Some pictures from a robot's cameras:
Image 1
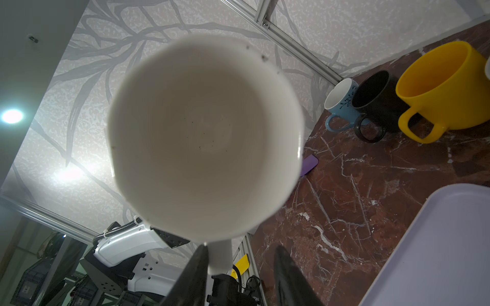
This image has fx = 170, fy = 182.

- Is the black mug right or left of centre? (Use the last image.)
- right
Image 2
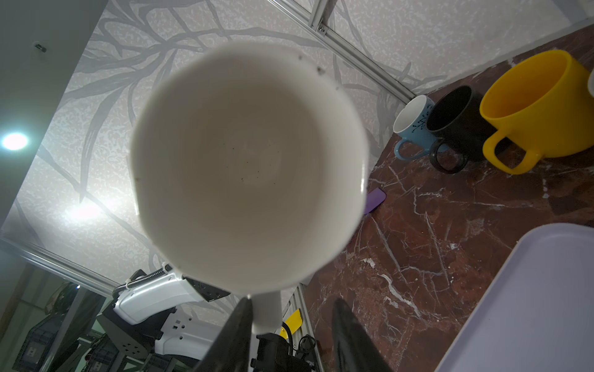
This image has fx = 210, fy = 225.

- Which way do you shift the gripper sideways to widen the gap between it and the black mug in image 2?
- left
